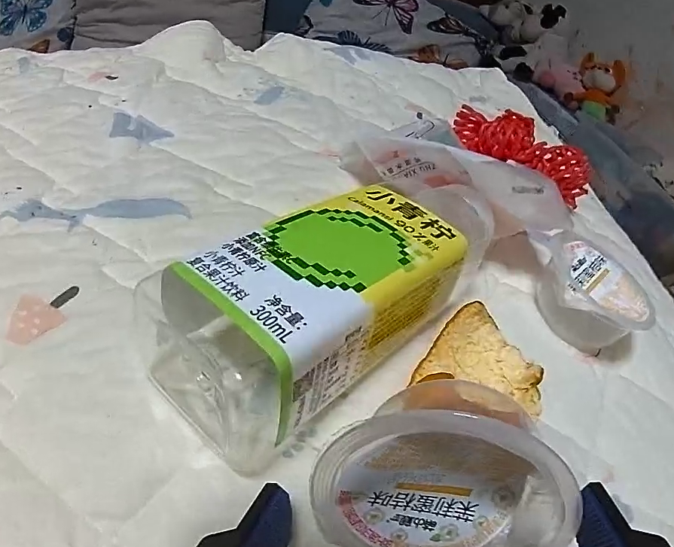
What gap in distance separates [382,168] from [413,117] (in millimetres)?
161

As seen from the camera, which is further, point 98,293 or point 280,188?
point 280,188

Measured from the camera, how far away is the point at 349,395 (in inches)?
6.21

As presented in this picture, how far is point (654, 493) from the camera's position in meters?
0.150

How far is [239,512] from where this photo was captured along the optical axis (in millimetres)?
118

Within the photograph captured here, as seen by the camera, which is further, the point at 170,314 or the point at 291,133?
the point at 291,133

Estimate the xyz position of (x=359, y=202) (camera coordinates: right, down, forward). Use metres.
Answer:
(0.008, -0.027, 0.172)

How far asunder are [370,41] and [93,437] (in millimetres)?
1407

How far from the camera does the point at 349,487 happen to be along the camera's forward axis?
0.108 meters

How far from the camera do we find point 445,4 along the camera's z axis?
4.625ft

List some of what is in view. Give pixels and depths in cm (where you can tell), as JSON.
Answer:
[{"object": "orange peel", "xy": [479, 351], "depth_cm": 16.6}, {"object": "small white jelly cup", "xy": [596, 290], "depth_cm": 20.6}, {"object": "clear plastic cup", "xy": [446, 504]}, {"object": "white quilt", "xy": [53, 339], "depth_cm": 14.6}, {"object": "empty bottle", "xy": [310, 294], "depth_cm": 12.4}, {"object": "red foam net", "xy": [528, 147]}]

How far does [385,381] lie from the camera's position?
16.6 centimetres

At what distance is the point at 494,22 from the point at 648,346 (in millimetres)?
1593

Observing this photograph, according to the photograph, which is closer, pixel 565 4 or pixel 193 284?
pixel 193 284

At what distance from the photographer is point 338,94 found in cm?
37.4

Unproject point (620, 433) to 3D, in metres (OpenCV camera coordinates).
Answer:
(0.127, 0.069, 0.172)

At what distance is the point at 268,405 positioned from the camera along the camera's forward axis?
0.112 metres

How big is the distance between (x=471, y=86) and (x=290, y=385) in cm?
47.6
